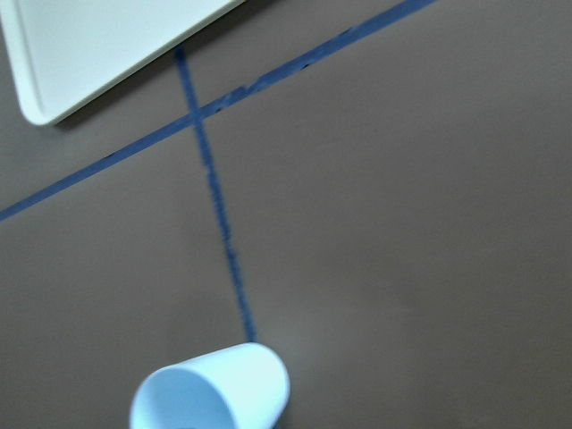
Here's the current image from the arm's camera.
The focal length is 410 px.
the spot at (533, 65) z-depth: 24 centimetres
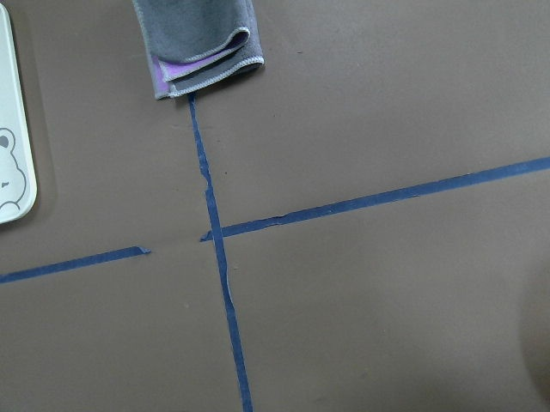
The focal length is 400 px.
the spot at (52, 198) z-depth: 44 centimetres
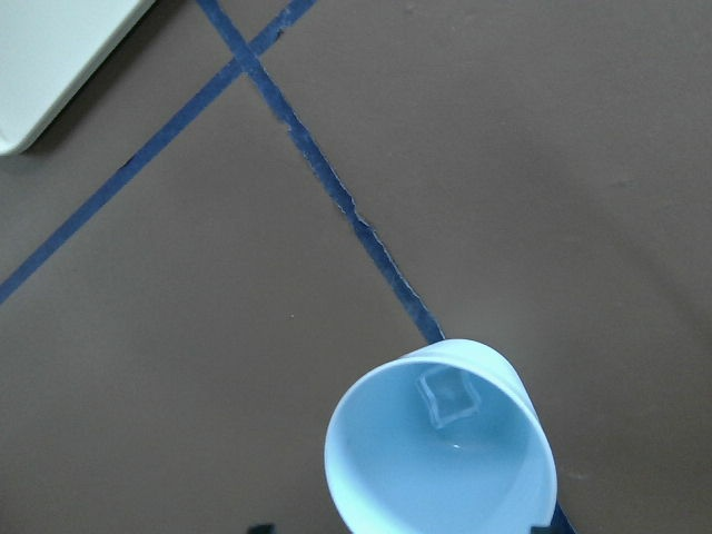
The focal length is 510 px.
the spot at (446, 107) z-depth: 24 centimetres
